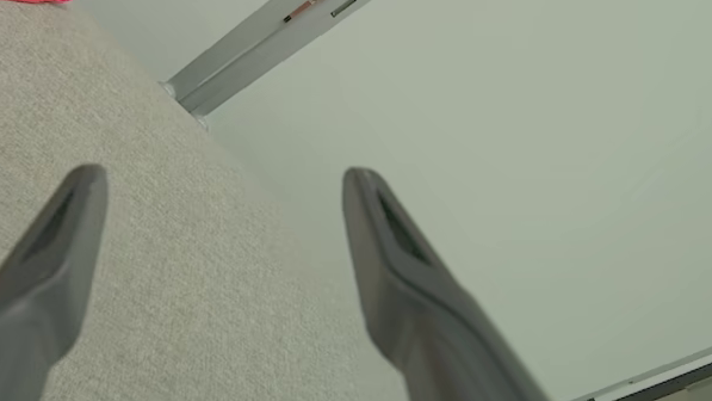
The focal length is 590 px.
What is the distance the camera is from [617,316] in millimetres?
1175

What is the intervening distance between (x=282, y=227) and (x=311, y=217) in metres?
0.430

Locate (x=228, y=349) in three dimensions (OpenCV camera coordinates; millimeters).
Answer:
(-71, 84, 327)

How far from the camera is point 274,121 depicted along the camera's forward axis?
0.809 metres

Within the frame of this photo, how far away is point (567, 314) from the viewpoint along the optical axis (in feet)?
3.777

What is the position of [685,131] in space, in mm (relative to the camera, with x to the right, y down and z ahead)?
(449, -100, 933)

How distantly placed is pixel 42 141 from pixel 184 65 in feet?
1.613

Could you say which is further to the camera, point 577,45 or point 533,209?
point 533,209

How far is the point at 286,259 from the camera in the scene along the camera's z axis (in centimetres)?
46.5

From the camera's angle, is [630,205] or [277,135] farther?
[630,205]

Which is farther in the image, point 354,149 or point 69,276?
point 354,149

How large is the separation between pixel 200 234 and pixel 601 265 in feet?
2.867

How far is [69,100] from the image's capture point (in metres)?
0.304

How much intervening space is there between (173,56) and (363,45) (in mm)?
246

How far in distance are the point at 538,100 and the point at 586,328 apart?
0.510 metres

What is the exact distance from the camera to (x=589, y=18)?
796 mm

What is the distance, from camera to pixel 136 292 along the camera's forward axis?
0.915ft

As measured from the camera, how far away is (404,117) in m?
0.839

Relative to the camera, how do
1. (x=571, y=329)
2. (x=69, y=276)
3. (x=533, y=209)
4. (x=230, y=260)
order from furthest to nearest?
(x=571, y=329)
(x=533, y=209)
(x=230, y=260)
(x=69, y=276)

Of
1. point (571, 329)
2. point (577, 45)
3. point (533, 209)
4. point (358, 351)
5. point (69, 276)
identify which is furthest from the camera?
point (571, 329)

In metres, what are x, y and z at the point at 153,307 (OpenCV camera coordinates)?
(-0.101, 0.055, 0.286)

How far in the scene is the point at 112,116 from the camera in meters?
0.338

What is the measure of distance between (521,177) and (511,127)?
0.311 feet
